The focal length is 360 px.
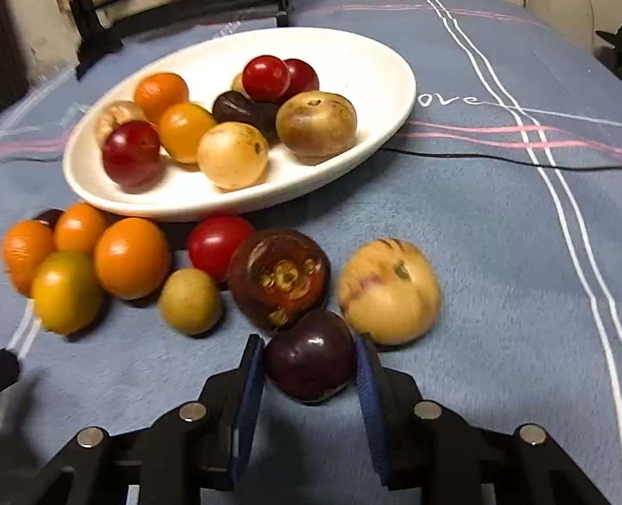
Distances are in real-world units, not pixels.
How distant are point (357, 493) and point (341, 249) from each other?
0.349ft

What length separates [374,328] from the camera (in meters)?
0.12

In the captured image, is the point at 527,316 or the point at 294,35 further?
the point at 294,35

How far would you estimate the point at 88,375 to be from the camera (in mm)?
134

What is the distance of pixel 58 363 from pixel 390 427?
0.528 feet

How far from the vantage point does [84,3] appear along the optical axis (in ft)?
1.28

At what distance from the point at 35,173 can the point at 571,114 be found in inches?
18.76

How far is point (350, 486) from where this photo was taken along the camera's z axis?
101 millimetres

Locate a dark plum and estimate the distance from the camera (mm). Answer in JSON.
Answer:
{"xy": [311, 356], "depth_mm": 110}

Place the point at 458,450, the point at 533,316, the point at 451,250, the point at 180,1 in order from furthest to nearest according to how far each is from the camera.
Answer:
the point at 180,1, the point at 451,250, the point at 533,316, the point at 458,450

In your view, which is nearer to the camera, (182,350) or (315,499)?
(315,499)

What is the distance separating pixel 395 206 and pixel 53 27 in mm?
1648

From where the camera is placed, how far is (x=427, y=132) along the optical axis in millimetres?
214

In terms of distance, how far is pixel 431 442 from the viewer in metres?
0.07

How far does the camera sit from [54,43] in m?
1.01

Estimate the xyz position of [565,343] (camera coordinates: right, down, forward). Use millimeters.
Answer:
(110, 39, 120)

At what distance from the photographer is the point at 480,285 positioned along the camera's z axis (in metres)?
0.14

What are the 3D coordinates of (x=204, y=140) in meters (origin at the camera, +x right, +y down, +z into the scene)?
(-0.055, -0.058, 0.172)
